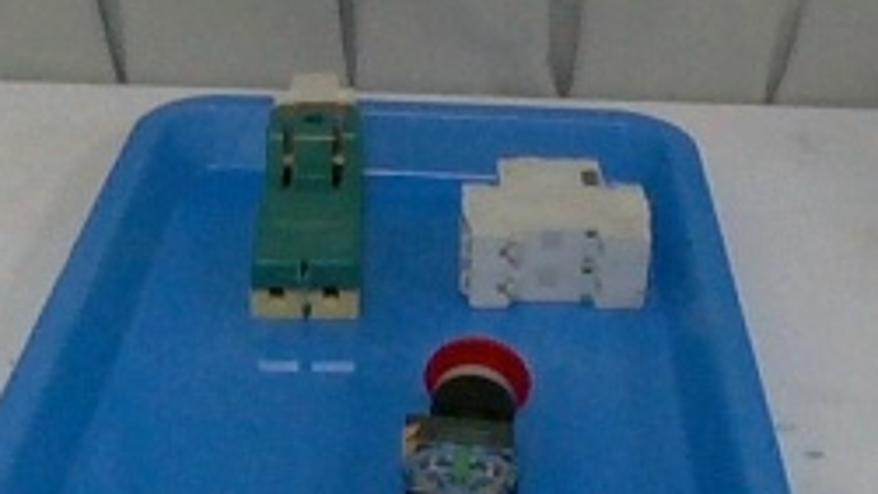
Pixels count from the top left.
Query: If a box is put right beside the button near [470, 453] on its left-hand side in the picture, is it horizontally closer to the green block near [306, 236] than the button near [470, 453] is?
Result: Yes.
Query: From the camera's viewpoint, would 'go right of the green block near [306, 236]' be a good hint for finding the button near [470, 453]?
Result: Yes.
